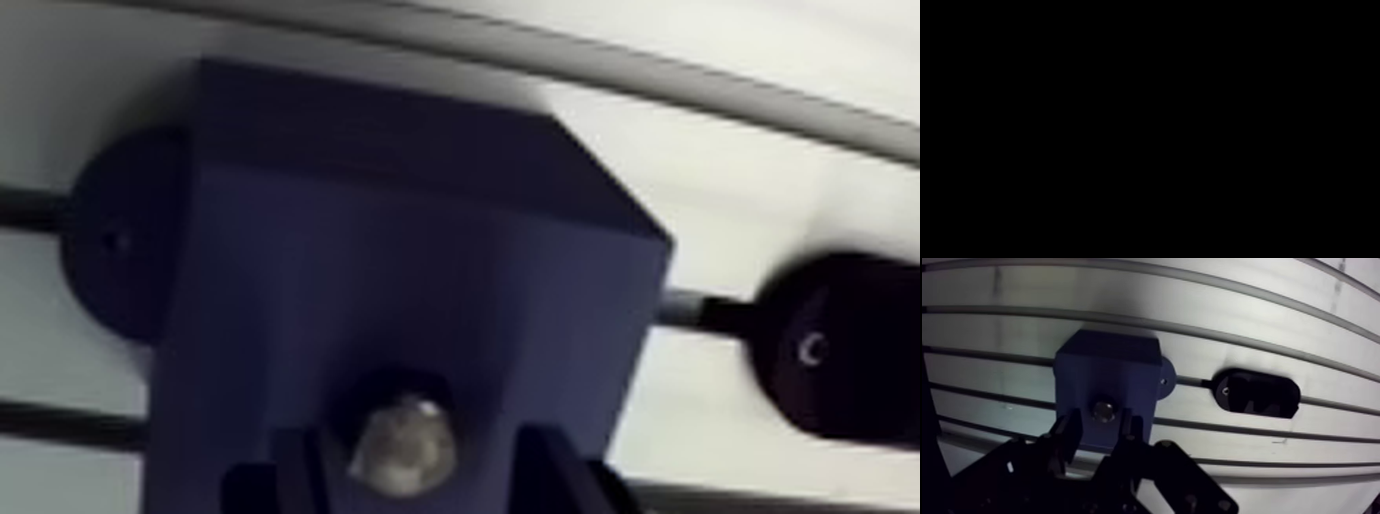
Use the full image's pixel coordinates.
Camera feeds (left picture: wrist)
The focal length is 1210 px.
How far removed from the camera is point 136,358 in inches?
9.94

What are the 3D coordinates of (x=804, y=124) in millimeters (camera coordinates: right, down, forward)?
(80, -31, 270)

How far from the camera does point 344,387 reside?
18.6cm

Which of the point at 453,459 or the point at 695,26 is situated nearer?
the point at 453,459

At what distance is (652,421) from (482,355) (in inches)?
4.25

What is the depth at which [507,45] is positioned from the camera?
0.248 metres

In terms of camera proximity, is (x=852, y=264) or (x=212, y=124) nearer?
(x=212, y=124)

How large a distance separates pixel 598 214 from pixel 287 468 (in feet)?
0.213

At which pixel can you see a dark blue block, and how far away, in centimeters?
[406,262], 18.0 centimeters

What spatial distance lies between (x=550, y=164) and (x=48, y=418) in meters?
0.130

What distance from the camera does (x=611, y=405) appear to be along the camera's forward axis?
19.6 cm

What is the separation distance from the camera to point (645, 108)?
0.254m

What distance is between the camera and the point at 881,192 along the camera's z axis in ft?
0.896

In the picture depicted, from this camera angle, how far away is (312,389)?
0.607 feet

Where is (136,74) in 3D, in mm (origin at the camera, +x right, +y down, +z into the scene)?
(-63, -37, 230)

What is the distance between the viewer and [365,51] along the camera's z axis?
0.782 feet

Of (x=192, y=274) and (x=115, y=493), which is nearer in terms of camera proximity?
(x=192, y=274)

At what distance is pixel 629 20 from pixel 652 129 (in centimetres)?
2.5

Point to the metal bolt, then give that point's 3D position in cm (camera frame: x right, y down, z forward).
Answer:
[400, 439], at (-0.9, 2.8, 18.2)
